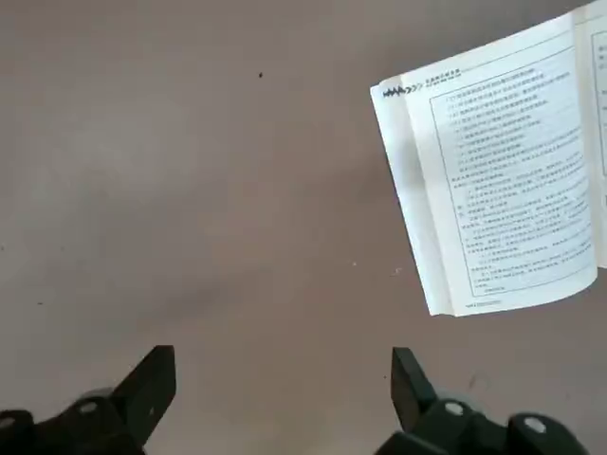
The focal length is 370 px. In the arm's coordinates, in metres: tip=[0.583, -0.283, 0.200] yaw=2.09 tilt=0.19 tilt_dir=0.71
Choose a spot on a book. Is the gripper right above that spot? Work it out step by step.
Book: at (494, 130)
Going straight down, the gripper lands at: (291, 219)
Offset right in the image ~ 0.165 m
Offset up in the image ~ 0.082 m
Image right, in the arm's axes = (cos(yaw), sin(yaw)) = (cos(2.09), sin(2.09)) = (-0.496, 0.868)
Image up, in the arm's axes = (-sin(yaw), cos(yaw)) = (-0.868, -0.496)
Move = offset right * image right + offset up * image up = 0.165 * (-0.496, 0.868) + 0.082 * (-0.868, -0.496) = (-0.153, 0.103) m
New position = tip + move = (0.583, -0.283) + (-0.153, 0.103) = (0.430, -0.180) m
Length of the move = sqrt((-0.153)**2 + 0.103**2) = 0.184 m
Lined up (within 0.02 m)? 0.184 >= 0.02, so no
